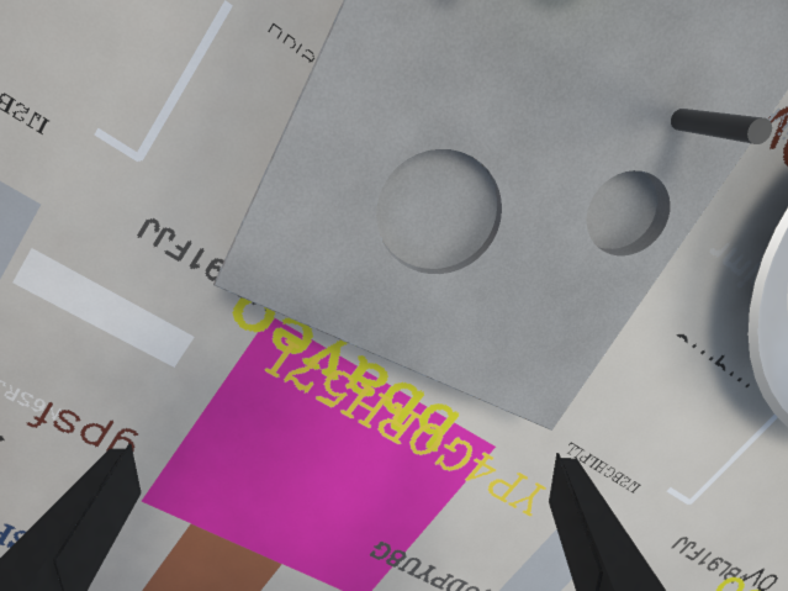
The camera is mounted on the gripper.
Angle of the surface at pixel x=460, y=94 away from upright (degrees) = 90°
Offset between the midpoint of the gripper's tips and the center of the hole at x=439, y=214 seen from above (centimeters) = 5.1 cm
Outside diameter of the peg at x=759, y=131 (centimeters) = 0.6 cm
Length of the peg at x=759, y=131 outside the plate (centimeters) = 3.1 cm
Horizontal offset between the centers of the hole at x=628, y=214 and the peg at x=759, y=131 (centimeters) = 2.8 cm
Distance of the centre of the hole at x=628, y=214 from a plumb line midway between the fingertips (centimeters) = 9.2 cm
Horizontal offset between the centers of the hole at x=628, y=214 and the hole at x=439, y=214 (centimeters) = 5.4 cm
